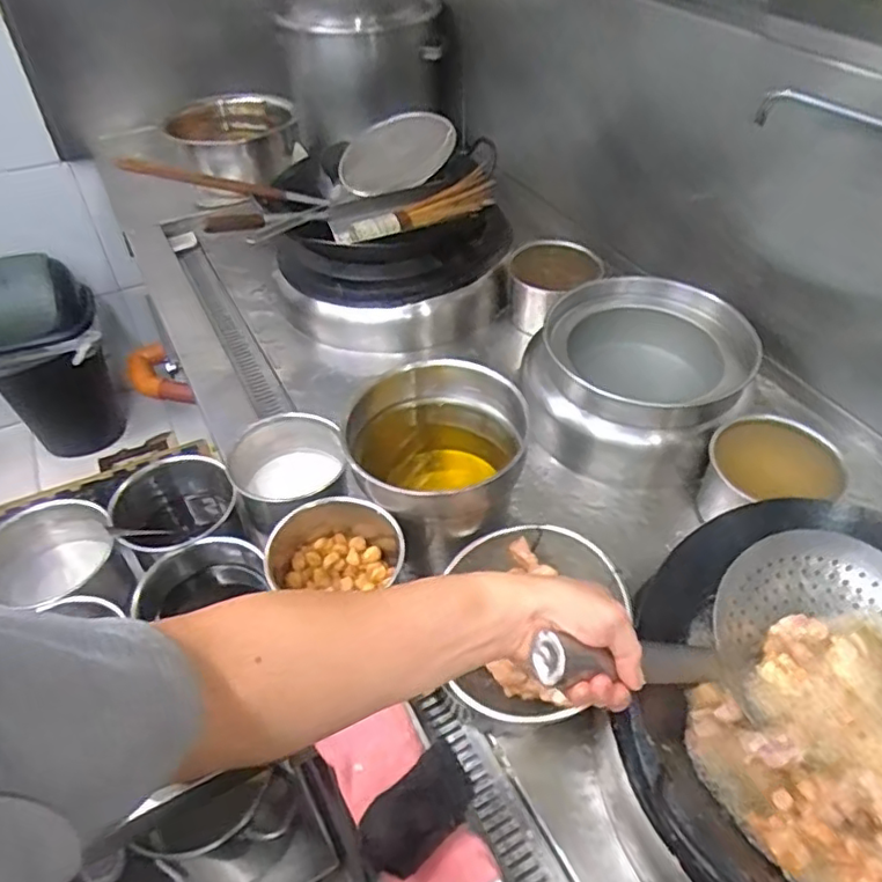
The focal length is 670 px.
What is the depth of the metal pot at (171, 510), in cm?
89.4
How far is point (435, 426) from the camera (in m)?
0.817
